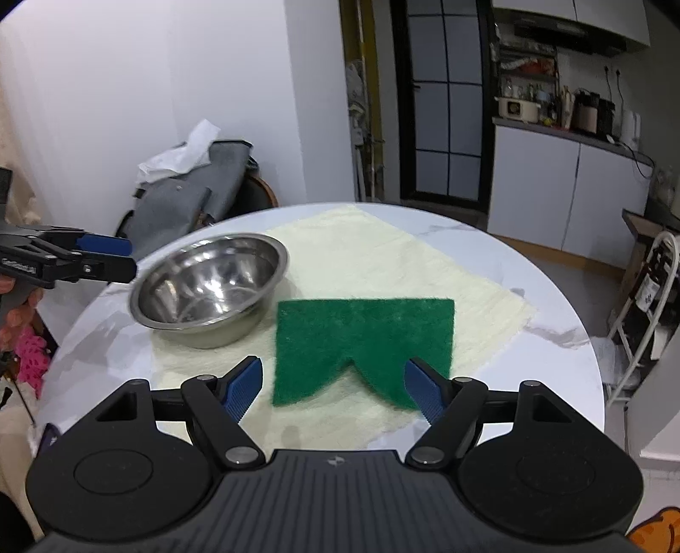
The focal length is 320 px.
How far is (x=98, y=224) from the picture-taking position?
674 mm

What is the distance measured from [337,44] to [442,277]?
2.623 feet

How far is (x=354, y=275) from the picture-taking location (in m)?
0.337

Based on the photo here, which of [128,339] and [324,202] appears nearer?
[128,339]

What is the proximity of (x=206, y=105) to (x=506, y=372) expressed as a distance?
89.9cm

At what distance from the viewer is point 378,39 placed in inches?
69.64

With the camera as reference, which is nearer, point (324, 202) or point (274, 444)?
point (274, 444)

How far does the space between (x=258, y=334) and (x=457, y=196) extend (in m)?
2.352

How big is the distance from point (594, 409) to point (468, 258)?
0.225 metres

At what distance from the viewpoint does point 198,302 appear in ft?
0.981

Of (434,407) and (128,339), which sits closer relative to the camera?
(434,407)

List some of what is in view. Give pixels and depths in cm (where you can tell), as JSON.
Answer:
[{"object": "round white table", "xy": [531, 340], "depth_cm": 23.5}, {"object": "white rack", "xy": [646, 306]}, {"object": "steel bowl", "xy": [208, 289], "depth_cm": 30.7}]

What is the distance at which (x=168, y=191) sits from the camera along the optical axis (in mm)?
632

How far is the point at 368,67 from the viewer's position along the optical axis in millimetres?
1900

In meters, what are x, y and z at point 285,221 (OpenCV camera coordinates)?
(-0.081, -0.101, 0.475)

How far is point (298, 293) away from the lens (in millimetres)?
317

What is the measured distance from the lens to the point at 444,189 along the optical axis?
2.298 m

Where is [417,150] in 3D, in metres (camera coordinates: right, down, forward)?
(0.605, -1.057, 2.230)
